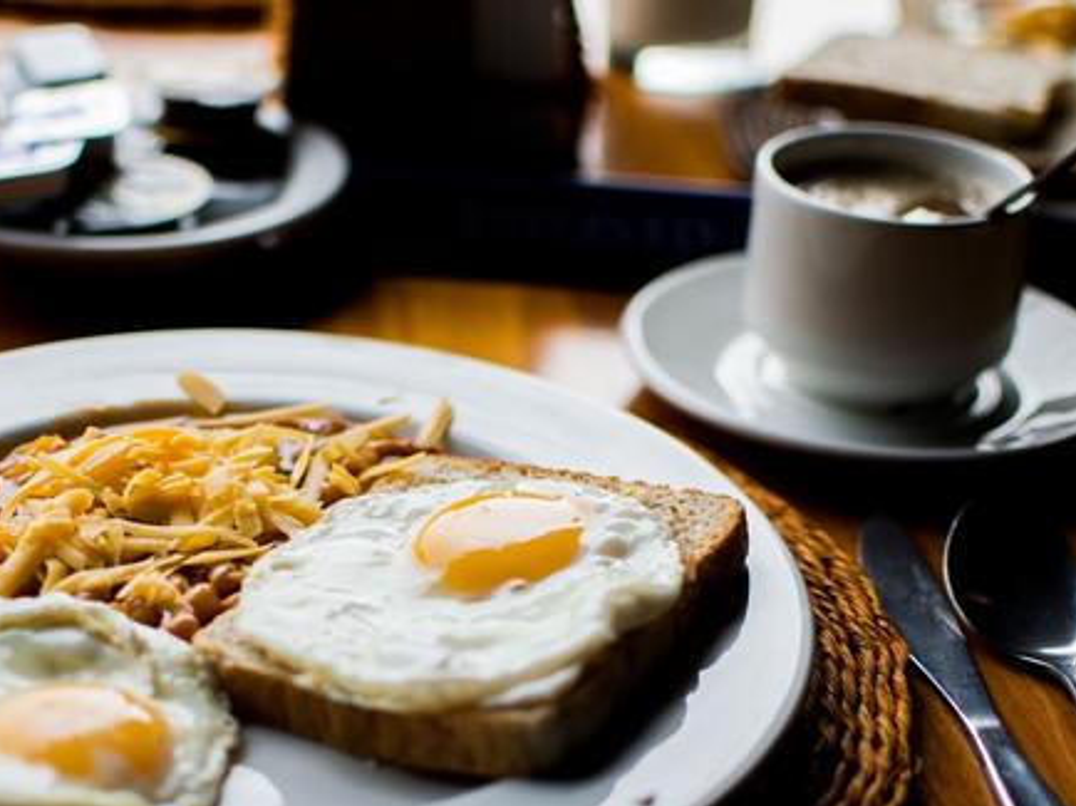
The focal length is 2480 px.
What's the depth to the white saucer located at <787, 417>? Round it. -> Maybe 28 in.
How long is the fried egg located at <457, 589>, measured along its longest visible side? Round it. -> Approximately 4 in.
Not the length, the width: how wide is the white coffee cup located at <881, 269>? Round it. -> Somewhere near 3 in.
How far off is the fried egg located at <457, 589> from whoever took this picture? Round it. -> It's about 23 in away.
